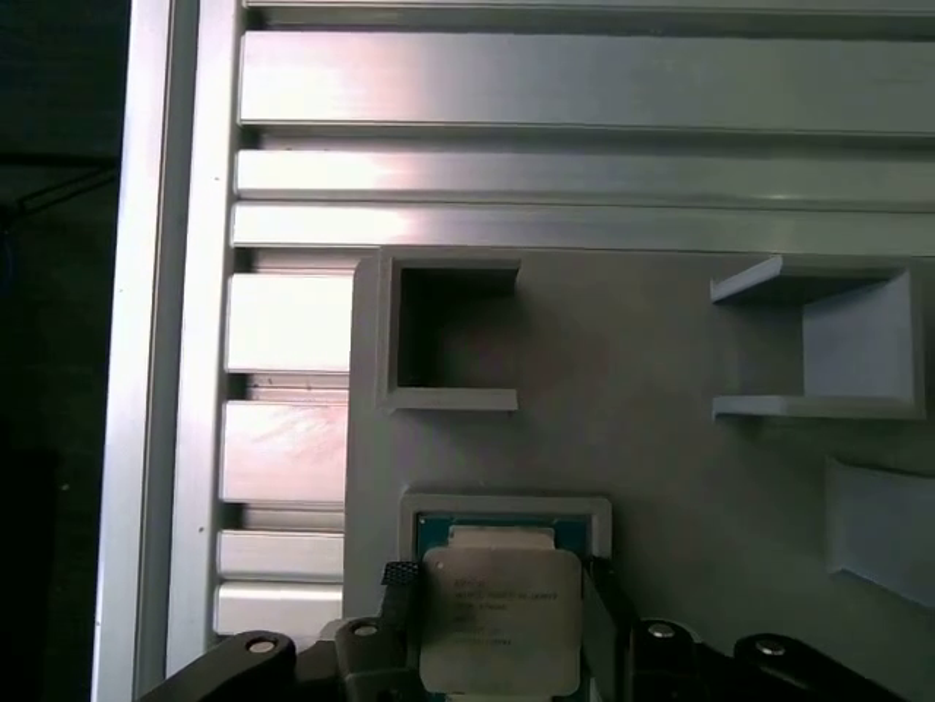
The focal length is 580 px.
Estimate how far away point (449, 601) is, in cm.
15.1
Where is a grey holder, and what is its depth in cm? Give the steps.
Position in the image: (862, 321)
Opposite edges: (817, 417), (820, 264)
Apparent span = sqrt((820 - 817)**2 + (417 - 264)**2) = 153 px
True span ~ 3.7 cm
Distance = focal length * true span / apparent span = 580 * 3.7 / 153 = 14.0 cm
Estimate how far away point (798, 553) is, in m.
0.168
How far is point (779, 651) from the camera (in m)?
0.104
